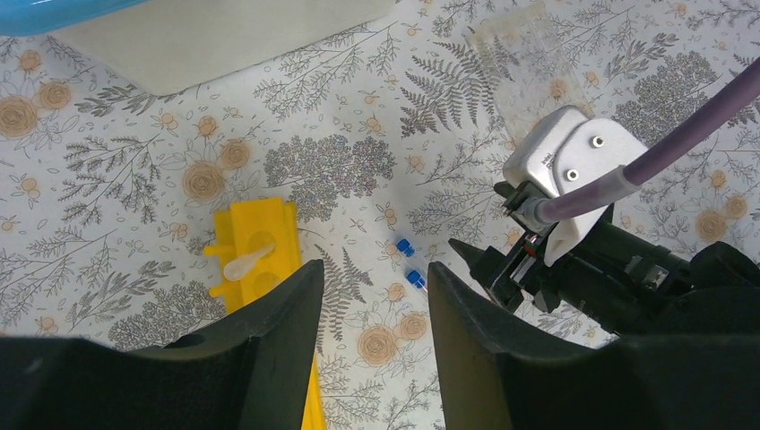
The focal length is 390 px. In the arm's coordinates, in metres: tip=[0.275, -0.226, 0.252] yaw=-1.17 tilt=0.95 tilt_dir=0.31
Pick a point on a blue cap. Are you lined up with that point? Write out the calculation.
Blue cap: pixel (404, 246)
Spot straight below the gripper: (347, 255)
Gap right in the image ≈ 0.056 m
Gap up in the image ≈ 0.010 m
Image right, in the arm's axes = (cos(yaw), sin(yaw)) = (cos(-1.17), sin(-1.17)) = (0.390, -0.921)
Image up, in the arm's axes = (-sin(yaw), cos(yaw)) = (0.921, 0.390)
Move = gap right × image right + gap up × image up = 0.056 × (0.390, -0.921) + 0.010 × (0.921, 0.390) = (0.031, -0.048) m
Target = tip + move = (0.275, -0.226) + (0.031, -0.048) = (0.306, -0.274) m
Distance to move = √(0.031² + (-0.048)²) = 0.057 m
Lined up (within 0.02 m)? 0.057 ≥ 0.02, so no
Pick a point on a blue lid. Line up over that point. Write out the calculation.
Blue lid: pixel (24, 24)
Spot straight below the gripper: (347, 255)
Gap right in the image ≈ -0.178 m
Gap up in the image ≈ 0.123 m
Image right, in the arm's axes = (cos(yaw), sin(yaw)) = (cos(-1.17), sin(-1.17)) = (0.390, -0.921)
Image up, in the arm's axes = (-sin(yaw), cos(yaw)) = (0.921, 0.390)
Move = gap right × image right + gap up × image up = -0.178 × (0.390, -0.921) + 0.123 × (0.921, 0.390) = (0.044, 0.212) m
Target = tip + move = (0.275, -0.226) + (0.044, 0.212) = (0.319, -0.014) m
Distance to move = √(0.044² + 0.212²) = 0.217 m
Lined up before moving (within 0.02 m)? 0.217 ≥ 0.02, so no
